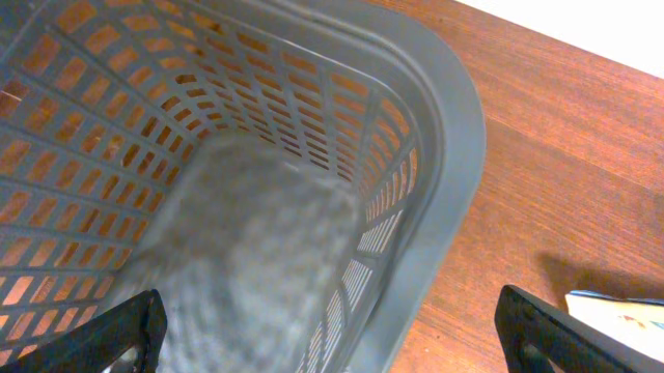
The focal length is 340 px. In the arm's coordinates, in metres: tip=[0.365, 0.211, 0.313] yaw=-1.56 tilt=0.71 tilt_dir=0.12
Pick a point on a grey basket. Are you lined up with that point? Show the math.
Grey basket: pixel (455, 135)
Where the gripper would land if lowered vertically: (355, 281)
Offset right in the image ≈ 0.049 m
Offset up in the image ≈ 0.066 m
Image right, in the arm's axes = (cos(yaw), sin(yaw)) = (cos(-1.56), sin(-1.56)) = (0.011, -1.000)
Image up, in the arm's axes = (-sin(yaw), cos(yaw)) = (1.000, 0.011)
Move = offset right × image right + offset up × image up = 0.049 × (0.011, -1.000) + 0.066 × (1.000, 0.011) = (0.067, -0.048) m
New position = tip + move = (0.365, 0.211) + (0.067, -0.048) = (0.432, 0.163) m
Length of the move = √(0.067² + (-0.048)²) = 0.082 m
Lined up (within 0.02 m)? 0.082 ≥ 0.02, so no
